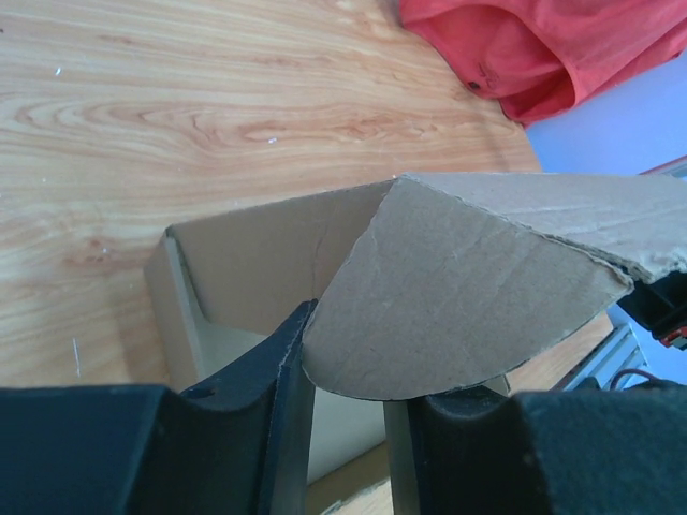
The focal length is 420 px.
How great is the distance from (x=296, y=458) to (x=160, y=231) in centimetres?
24.7

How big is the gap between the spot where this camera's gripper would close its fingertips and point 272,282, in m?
0.040

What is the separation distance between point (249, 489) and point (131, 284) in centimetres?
24.9

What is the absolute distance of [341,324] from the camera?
101 millimetres

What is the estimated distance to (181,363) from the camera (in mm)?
249

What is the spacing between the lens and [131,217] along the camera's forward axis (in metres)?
0.289

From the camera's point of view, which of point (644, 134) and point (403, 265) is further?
point (644, 134)

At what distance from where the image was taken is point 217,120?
0.356m

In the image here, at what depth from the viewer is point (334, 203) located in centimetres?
13.6

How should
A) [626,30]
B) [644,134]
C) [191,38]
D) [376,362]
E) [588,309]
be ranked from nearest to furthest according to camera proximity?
1. [588,309]
2. [376,362]
3. [191,38]
4. [626,30]
5. [644,134]

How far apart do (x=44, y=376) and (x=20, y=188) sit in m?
0.116

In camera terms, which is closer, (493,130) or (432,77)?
(432,77)

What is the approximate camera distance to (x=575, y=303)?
0.233 feet

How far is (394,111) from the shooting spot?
0.516 meters

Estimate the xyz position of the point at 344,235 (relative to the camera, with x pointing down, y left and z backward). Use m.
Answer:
(-0.008, 0.002, -0.133)

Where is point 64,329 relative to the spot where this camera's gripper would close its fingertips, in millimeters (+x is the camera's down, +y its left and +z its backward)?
(22, 168, -96)

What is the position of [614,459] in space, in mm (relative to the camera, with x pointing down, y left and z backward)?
(15, -20, -31)

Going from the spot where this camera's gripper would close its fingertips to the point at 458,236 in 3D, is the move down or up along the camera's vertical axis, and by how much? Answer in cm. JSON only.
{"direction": "up", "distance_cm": 2.4}

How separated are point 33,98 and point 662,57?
71.3 centimetres

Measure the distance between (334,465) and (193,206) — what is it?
22.3cm

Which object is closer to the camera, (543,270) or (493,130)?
(543,270)

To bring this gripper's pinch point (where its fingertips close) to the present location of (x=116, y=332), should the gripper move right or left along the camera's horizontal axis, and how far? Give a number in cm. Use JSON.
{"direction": "left", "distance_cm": 14.6}

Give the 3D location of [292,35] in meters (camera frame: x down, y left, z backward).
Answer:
(-0.243, 0.062, -0.448)

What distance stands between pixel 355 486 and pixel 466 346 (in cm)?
25.2

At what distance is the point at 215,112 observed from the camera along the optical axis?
358 mm

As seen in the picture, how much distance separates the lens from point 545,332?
0.239 feet

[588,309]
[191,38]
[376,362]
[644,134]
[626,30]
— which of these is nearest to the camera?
[588,309]
